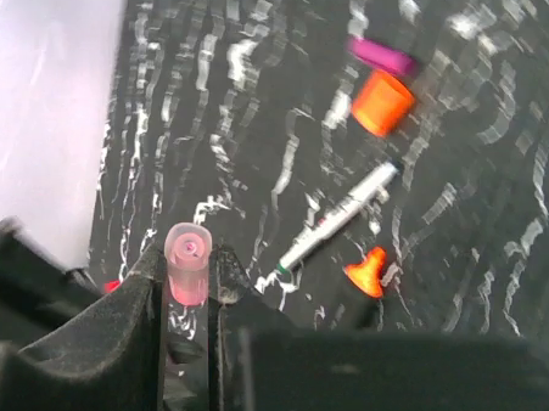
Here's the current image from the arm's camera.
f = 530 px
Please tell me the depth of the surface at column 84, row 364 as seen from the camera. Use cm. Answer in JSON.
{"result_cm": 6.4}

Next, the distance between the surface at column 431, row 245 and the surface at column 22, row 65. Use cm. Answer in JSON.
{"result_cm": 53.4}

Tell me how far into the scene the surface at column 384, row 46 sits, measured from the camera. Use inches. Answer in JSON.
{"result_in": 13.0}

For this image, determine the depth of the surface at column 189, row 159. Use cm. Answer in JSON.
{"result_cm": 52.1}

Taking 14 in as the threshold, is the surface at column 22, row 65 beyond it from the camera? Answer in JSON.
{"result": true}

